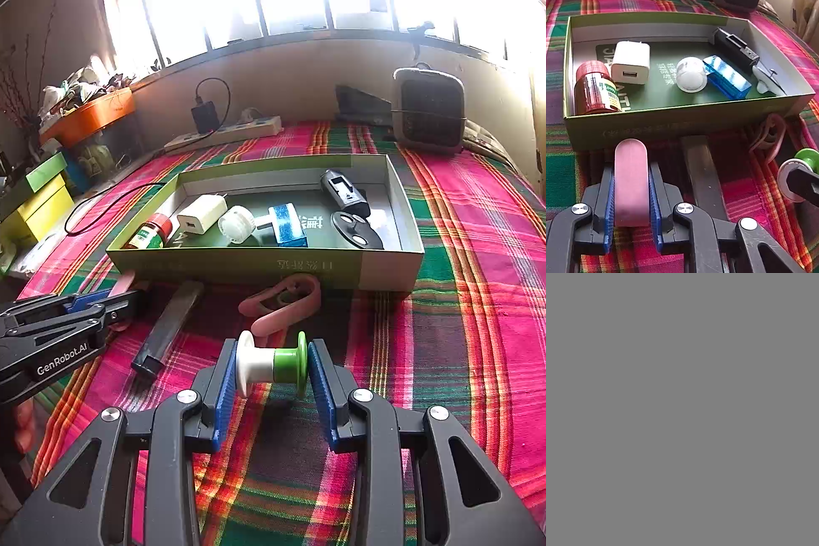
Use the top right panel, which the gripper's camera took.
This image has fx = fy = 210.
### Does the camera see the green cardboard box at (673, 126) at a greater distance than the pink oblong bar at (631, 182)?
Yes

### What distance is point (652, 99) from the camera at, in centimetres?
Depth: 17.0 centimetres.

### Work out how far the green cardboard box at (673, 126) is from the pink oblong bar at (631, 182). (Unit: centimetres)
Around 5.0 centimetres.

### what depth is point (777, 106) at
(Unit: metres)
Approximately 0.174 metres.

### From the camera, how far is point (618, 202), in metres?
0.098 metres, roughly.

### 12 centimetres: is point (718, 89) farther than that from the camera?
Yes

